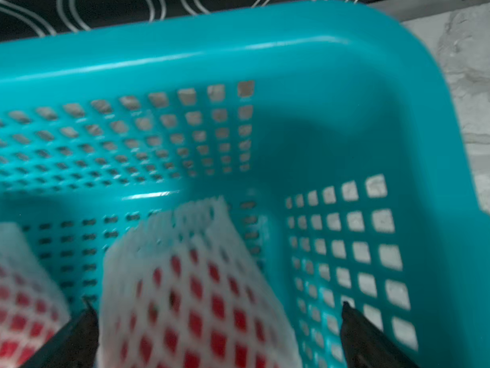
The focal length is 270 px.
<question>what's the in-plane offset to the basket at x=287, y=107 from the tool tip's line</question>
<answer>2.4 cm to the right; 6.3 cm up</answer>
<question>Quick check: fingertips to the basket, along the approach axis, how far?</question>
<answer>4.1 cm</answer>
